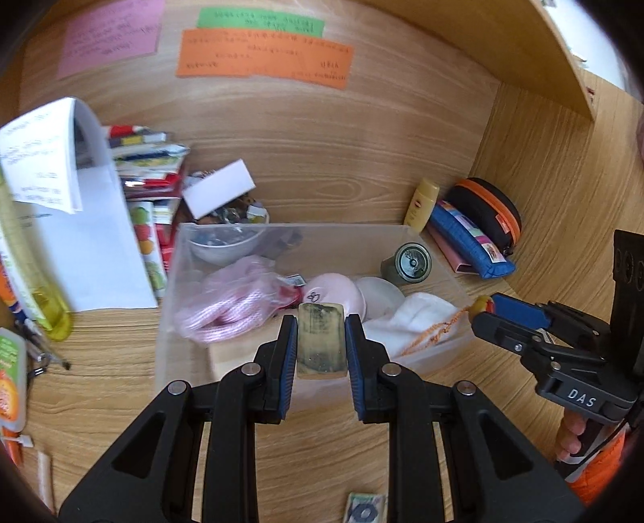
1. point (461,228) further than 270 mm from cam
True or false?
True
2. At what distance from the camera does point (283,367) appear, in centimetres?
8.1
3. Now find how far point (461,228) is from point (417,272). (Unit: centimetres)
19.1
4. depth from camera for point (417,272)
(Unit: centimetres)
22.8
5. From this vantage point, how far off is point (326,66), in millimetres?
233
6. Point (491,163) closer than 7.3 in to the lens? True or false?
False
